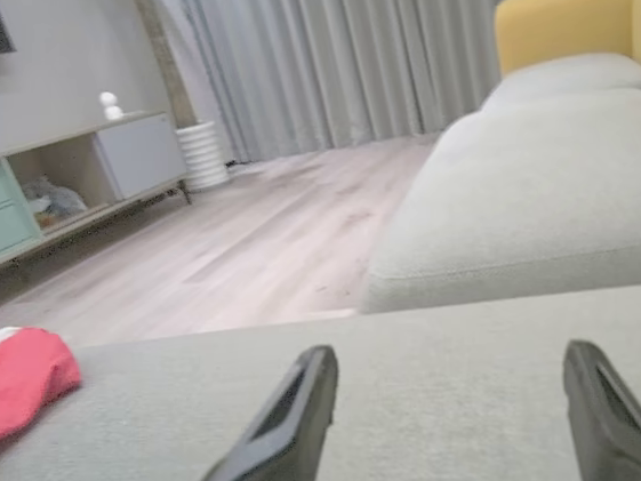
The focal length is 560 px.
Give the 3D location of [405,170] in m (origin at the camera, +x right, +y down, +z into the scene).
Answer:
(0.409, -0.336, 2.764)

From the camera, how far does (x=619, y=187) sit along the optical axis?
61.9cm

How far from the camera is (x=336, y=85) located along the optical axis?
385.0 cm

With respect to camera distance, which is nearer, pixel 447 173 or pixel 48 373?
pixel 48 373

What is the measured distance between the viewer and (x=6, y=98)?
9.110ft

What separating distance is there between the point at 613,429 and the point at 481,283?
0.53 meters

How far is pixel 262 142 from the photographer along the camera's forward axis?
4162mm

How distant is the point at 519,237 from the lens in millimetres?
602

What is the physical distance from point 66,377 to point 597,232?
0.51 metres

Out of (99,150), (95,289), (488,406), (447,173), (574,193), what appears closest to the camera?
(488,406)

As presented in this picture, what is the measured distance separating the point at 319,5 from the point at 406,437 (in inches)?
148.61

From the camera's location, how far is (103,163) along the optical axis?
2.79m

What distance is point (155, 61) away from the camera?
142.81 inches

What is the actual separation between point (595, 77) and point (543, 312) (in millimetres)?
1673

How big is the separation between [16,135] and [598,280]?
2772 mm

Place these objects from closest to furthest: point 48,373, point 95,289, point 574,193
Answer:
point 48,373 → point 574,193 → point 95,289

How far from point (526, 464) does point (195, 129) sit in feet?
11.03

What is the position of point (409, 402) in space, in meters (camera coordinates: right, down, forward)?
(0.048, 0.089, 0.302)

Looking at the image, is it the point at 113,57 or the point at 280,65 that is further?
the point at 280,65

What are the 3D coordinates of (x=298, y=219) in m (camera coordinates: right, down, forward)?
(-0.079, -0.079, 2.391)

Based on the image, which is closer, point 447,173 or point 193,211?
point 447,173

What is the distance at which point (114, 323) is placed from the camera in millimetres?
1764

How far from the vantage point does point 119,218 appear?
132.22 inches
